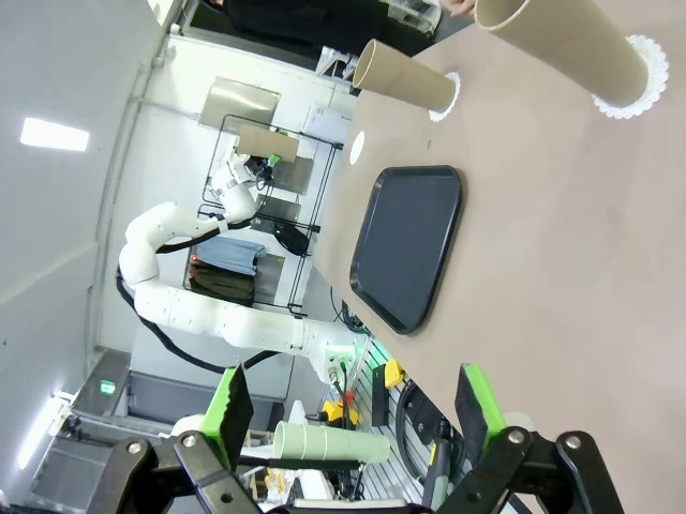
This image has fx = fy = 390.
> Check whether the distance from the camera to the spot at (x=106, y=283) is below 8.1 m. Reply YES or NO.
YES
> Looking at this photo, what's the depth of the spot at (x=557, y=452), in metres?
0.09 m
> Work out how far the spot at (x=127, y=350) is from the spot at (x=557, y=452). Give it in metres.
5.06 m
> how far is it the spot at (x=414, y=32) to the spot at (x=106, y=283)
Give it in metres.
4.14 m
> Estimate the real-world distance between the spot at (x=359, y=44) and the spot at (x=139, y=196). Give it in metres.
3.08 m
